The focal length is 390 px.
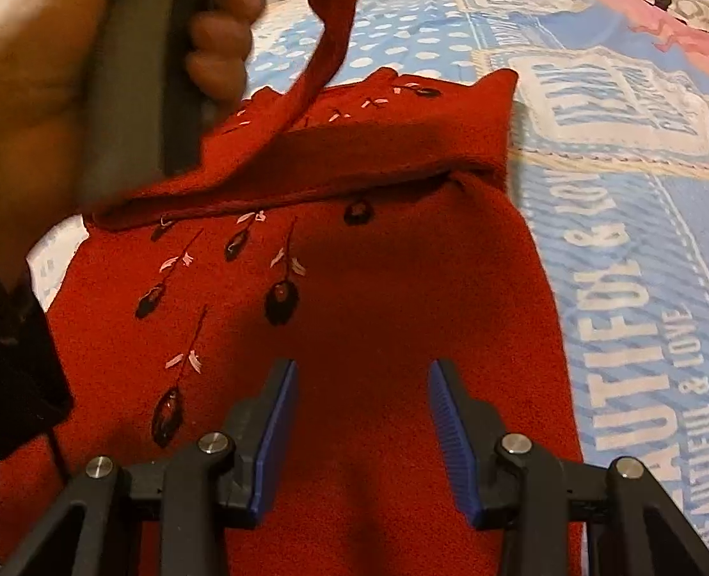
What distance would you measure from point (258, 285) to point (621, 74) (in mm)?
464

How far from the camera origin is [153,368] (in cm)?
20.0

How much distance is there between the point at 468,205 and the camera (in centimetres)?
21.9

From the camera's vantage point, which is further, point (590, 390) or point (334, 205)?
point (334, 205)

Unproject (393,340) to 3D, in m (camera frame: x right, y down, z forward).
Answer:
(0.018, 0.024, 0.182)

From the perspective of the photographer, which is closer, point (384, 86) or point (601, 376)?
point (601, 376)

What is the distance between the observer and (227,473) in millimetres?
72

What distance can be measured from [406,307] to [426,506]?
94 millimetres

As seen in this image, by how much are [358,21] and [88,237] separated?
2.144 feet

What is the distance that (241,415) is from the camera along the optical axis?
0.09 metres

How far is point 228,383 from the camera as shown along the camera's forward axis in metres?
0.18

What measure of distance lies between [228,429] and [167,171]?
7.2 centimetres

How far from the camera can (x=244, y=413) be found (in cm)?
9.1

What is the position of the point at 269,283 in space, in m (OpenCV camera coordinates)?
(-0.048, -0.002, 0.220)

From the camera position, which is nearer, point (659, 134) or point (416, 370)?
point (416, 370)

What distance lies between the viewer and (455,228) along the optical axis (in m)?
0.21

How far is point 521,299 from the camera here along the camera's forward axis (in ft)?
0.59

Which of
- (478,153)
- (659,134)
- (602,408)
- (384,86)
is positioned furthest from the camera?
(384,86)

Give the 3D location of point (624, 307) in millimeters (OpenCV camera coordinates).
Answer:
(141, 12, 170)

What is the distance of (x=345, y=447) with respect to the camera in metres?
0.16

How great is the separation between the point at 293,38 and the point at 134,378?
683mm

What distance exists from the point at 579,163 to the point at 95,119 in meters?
0.30

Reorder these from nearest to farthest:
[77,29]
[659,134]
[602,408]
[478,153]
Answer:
1. [77,29]
2. [602,408]
3. [478,153]
4. [659,134]
